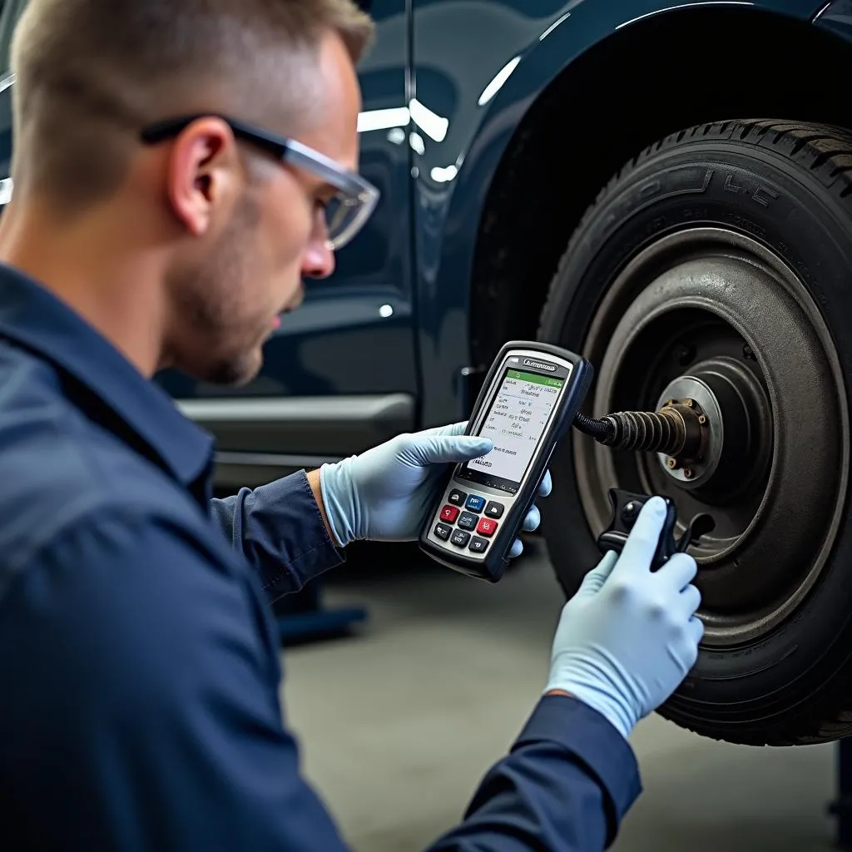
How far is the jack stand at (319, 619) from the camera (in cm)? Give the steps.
Endpoints: (276, 621), (365, 608)
Physical size ≈ 18.7 cm
Apparent size = √((365 − 276)² + (621 − 608)²) = 90 px
Focal length ≈ 1030 px
Distance = focal length × physical size ÷ apparent size = 1030 × 18.7 ÷ 90 = 214.0 cm
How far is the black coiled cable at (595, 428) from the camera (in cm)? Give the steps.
Endpoints: (576, 414), (611, 434)
Physical size ≈ 3.5 cm
Apparent size = √((611 − 576)² + (434 − 414)²) = 40 px
Distance = focal length × physical size ÷ apparent size = 1030 × 3.5 ÷ 40 = 90.1 cm
